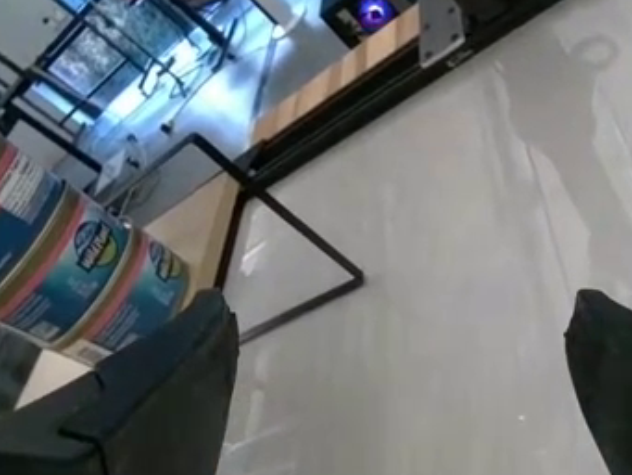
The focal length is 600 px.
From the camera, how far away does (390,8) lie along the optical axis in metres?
2.006

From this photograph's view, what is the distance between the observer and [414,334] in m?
0.414

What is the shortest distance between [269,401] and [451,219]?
0.205 m

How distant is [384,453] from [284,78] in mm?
3016

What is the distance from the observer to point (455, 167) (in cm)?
48.6

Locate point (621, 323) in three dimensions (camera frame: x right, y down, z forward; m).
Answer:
(0.046, 0.013, 0.087)

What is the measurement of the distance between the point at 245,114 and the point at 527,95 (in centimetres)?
299.1

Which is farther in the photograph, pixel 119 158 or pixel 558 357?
pixel 119 158

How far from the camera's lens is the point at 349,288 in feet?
1.618

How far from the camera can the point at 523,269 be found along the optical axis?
0.378 meters

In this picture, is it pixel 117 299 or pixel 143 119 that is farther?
pixel 143 119

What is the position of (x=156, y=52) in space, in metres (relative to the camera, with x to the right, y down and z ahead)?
(-1.171, -1.364, 4.445)

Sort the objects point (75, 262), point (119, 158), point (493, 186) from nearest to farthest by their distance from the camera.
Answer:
point (75, 262) → point (493, 186) → point (119, 158)

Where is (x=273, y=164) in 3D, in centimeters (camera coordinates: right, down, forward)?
(-5.0, -8.7, 71.4)

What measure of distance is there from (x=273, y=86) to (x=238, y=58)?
0.922m

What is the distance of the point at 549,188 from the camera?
400 mm

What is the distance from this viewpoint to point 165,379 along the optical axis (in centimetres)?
7.5

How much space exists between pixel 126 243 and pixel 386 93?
357 millimetres

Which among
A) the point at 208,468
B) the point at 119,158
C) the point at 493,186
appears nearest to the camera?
the point at 208,468

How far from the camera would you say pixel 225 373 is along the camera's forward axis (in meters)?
0.098

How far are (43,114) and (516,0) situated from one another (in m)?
4.346

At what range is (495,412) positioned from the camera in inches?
13.23

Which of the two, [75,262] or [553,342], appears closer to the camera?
[75,262]
